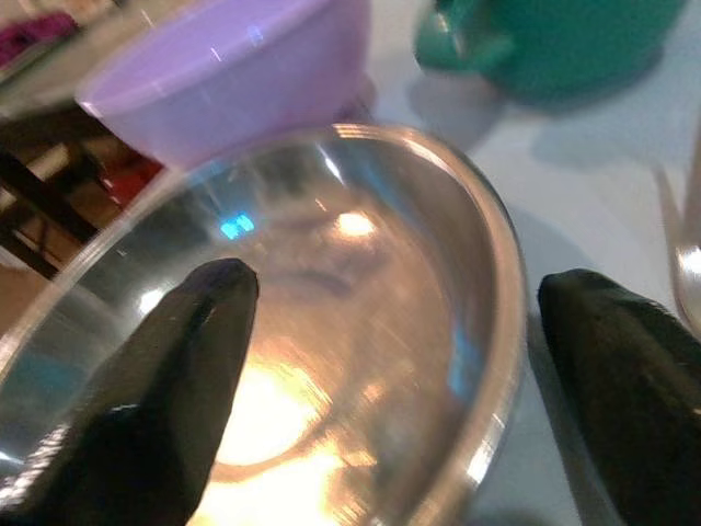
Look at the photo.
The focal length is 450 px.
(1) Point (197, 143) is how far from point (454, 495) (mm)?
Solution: 158 millimeters.
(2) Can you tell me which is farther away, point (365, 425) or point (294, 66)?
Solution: Point (294, 66).
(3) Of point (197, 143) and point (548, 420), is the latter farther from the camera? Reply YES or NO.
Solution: NO.
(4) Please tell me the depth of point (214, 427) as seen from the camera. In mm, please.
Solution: 76 millimeters.
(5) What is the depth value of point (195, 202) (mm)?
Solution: 176 millimeters.
